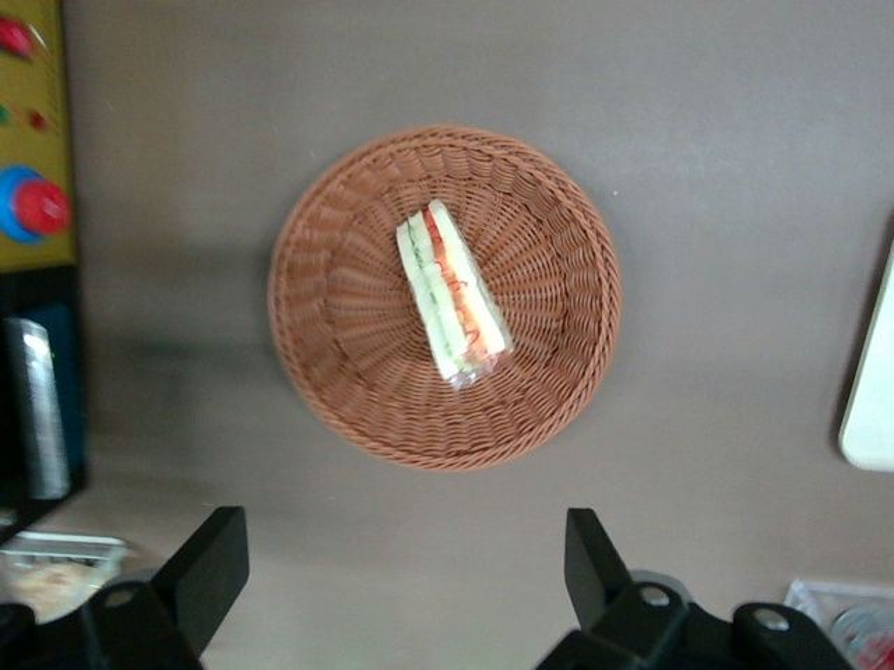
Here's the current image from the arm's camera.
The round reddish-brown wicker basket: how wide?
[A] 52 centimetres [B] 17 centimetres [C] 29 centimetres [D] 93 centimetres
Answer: C
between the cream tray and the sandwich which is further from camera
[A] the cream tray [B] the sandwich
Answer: A
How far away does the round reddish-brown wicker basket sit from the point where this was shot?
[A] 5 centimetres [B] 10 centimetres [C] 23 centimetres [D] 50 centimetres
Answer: D
